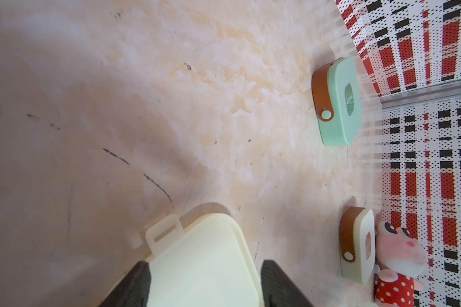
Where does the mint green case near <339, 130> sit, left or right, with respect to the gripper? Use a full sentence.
The side of the gripper that the mint green case near <339, 130> is on is the right.
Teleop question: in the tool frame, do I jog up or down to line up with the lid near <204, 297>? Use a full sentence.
In the gripper's own frame, pointing straight at the lid near <204, 297> requires the gripper to move down.
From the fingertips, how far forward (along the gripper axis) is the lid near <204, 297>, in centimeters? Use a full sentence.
Moving straight along its axis, the tool tip reaches the level of the lid near <204, 297> after 1.4cm.
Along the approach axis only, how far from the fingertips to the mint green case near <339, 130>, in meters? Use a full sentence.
Along the gripper's pointing direction, the mint green case near <339, 130> lies ahead of the fingertips by 0.179m.
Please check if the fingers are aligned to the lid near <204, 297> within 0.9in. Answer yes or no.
No
